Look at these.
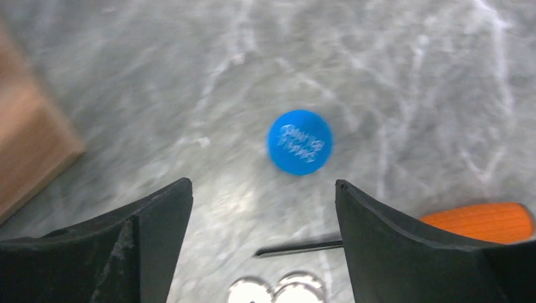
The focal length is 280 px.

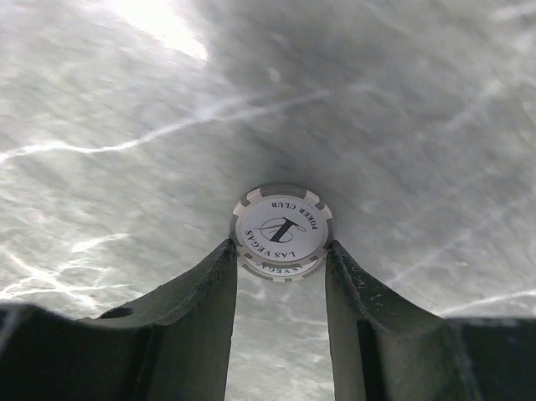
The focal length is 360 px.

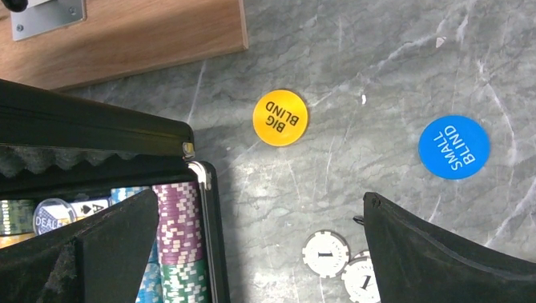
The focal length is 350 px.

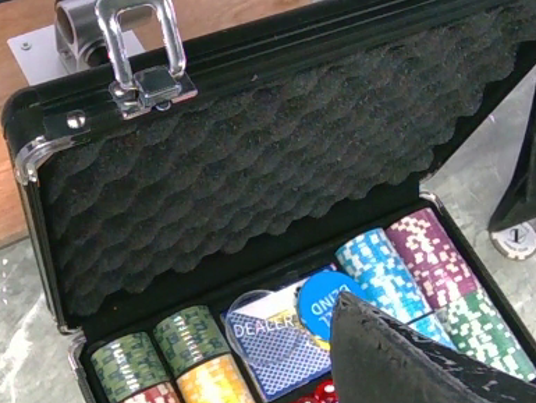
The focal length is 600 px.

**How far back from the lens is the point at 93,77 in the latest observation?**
Approx. 20.1 centimeters

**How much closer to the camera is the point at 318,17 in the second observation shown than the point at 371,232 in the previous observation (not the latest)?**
3.5 centimeters

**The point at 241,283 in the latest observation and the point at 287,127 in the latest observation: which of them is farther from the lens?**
The point at 241,283 in the latest observation

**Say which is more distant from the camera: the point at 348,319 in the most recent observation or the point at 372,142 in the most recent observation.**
The point at 372,142 in the most recent observation

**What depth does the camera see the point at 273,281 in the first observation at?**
Approx. 21.8 centimeters

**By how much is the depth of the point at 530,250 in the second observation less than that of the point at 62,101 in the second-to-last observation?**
2.2 centimeters

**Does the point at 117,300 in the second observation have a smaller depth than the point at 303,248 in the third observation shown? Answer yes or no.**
Yes

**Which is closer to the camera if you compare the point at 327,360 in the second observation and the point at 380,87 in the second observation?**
The point at 380,87 in the second observation

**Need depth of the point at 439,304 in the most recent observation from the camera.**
Approx. 43.8 centimeters

